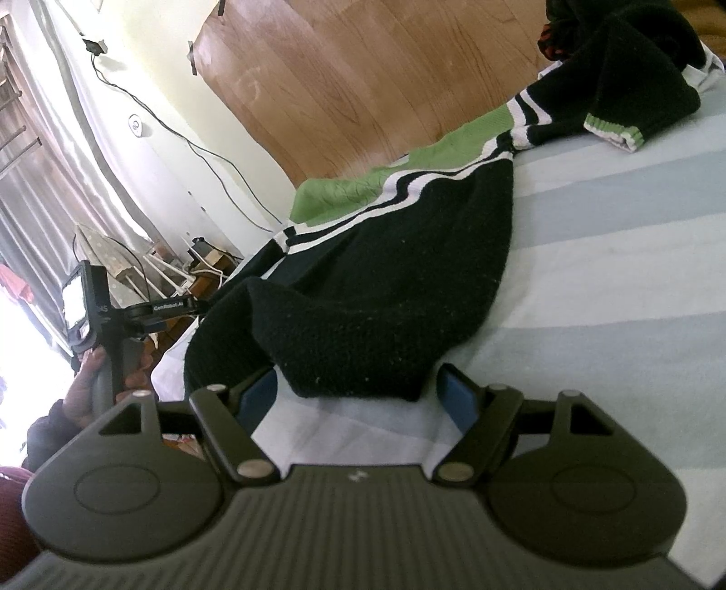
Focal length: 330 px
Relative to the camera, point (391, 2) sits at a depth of 12 inches.
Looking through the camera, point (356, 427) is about 6 inches away.
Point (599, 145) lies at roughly 7 inches from the camera.
